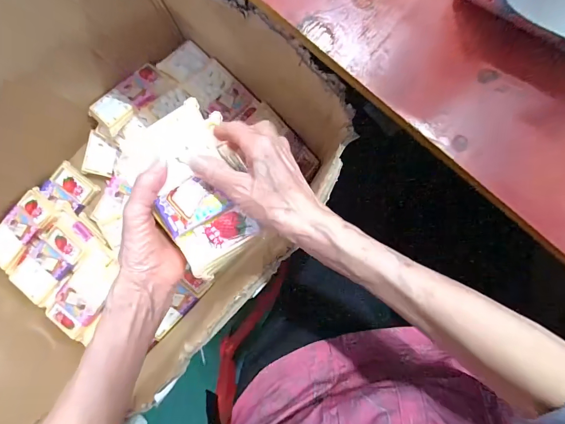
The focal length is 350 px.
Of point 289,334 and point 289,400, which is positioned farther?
point 289,334

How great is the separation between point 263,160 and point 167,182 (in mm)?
94

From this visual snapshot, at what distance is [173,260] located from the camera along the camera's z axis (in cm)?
30.8

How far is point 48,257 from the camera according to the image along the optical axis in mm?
588

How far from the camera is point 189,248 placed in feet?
0.993

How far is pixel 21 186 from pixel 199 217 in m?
0.508

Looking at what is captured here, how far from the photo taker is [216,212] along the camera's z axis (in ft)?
0.953

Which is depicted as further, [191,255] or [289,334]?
[289,334]

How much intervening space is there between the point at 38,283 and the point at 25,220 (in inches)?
4.38

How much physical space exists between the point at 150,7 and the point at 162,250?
393 mm

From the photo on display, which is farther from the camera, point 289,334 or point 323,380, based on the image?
point 289,334

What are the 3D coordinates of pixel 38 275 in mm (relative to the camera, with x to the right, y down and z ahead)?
(-419, 109, 594)

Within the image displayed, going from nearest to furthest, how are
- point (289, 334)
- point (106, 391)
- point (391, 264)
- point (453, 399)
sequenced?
point (391, 264), point (106, 391), point (453, 399), point (289, 334)

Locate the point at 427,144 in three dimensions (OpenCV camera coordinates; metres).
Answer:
(0.114, -0.053, 0.273)

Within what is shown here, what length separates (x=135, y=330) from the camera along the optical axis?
287mm

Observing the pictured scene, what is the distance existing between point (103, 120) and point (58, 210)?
0.609ft

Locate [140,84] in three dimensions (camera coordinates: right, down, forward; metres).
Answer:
(-0.239, -0.215, 0.581)

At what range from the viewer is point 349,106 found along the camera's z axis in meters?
0.324

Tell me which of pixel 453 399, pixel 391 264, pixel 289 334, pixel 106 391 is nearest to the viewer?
pixel 391 264

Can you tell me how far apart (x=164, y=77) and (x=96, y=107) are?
0.122 metres

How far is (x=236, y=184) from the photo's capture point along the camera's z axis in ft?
0.838

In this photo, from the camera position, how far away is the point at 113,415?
0.277 metres

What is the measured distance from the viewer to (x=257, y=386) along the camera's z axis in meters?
0.377
